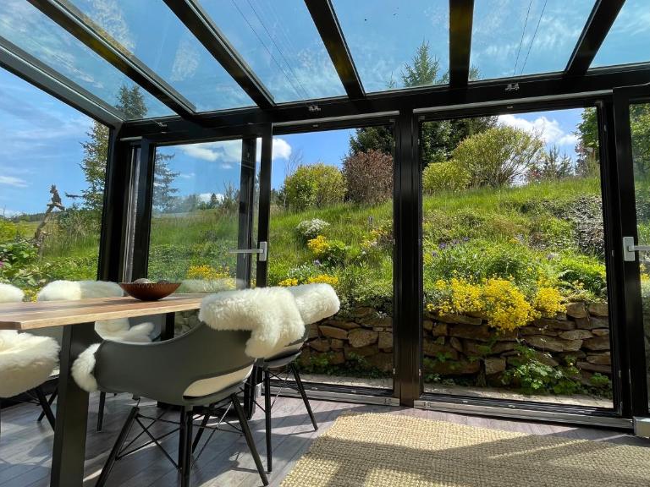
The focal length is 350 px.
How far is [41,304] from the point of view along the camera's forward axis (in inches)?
64.2

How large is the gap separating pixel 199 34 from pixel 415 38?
1256 millimetres

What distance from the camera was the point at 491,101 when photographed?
2346mm

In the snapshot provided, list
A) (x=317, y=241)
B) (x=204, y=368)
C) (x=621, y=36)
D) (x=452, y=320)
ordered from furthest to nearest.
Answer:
1. (x=317, y=241)
2. (x=452, y=320)
3. (x=621, y=36)
4. (x=204, y=368)

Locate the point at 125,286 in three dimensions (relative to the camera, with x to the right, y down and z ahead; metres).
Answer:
(-0.96, 0.21, 1.86)

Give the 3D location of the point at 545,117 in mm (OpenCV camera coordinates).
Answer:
(2037, -1163, 3029)

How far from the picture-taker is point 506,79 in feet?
7.55

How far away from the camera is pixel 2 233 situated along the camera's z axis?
2774mm

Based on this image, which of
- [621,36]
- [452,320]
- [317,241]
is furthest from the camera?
[317,241]

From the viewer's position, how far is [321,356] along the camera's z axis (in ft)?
11.2

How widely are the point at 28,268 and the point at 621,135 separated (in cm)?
429

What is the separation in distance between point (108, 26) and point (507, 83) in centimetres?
250

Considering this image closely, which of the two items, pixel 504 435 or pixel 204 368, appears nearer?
pixel 204 368

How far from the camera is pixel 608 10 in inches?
64.5

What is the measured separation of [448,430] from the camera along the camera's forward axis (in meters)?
2.03

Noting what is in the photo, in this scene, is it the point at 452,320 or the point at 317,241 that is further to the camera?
the point at 317,241

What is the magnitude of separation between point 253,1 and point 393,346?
2276 mm

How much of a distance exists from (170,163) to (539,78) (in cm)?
292

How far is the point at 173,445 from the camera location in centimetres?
202

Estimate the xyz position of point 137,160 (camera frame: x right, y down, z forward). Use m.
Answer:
(-1.74, -0.79, 3.58)

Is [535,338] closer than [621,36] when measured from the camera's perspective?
No

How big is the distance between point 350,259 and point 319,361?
1.10 meters

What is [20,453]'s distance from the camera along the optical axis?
195 cm
